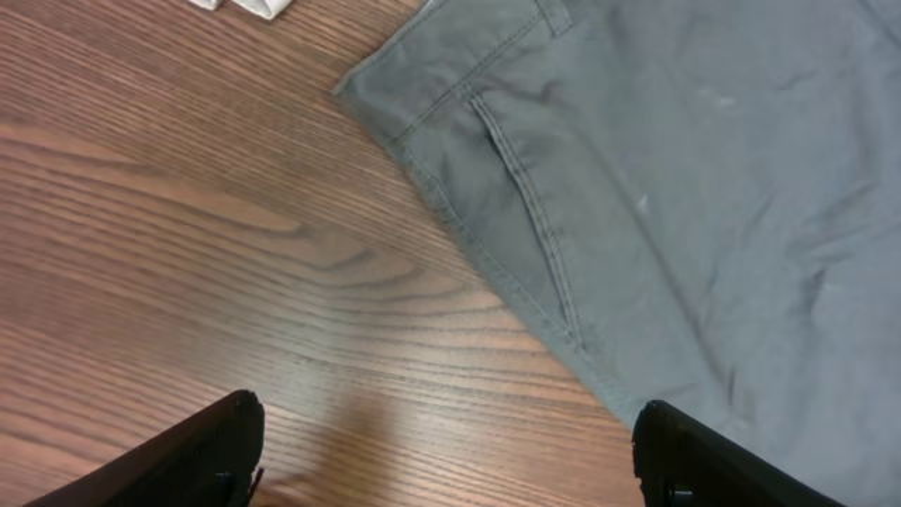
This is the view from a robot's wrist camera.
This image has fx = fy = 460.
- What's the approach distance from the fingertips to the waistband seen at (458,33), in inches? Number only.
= 7.6
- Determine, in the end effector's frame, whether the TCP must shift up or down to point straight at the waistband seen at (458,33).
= up
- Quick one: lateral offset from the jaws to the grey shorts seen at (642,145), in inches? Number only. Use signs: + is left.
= -4.3
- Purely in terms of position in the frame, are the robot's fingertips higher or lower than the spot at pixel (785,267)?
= lower
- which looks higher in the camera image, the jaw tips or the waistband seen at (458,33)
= the waistband seen at (458,33)
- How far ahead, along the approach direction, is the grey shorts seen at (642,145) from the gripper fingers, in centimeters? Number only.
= 18.9
